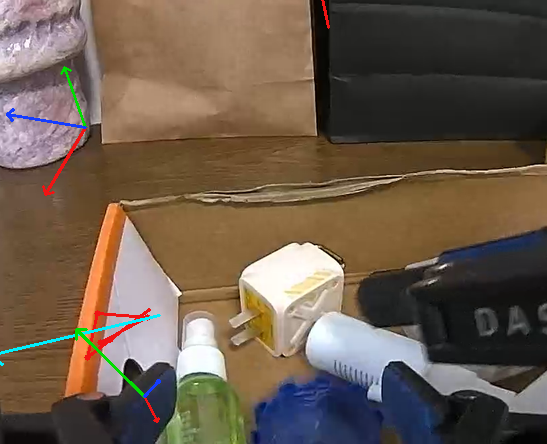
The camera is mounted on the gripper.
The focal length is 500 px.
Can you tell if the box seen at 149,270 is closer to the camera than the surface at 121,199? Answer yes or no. Yes.
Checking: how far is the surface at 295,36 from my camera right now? 42.7 cm.
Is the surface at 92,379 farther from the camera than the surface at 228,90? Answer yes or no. No.
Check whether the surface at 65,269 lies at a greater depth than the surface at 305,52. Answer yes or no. No.
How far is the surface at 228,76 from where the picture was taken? 44.4 cm.
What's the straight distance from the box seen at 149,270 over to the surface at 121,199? 16.0 cm.
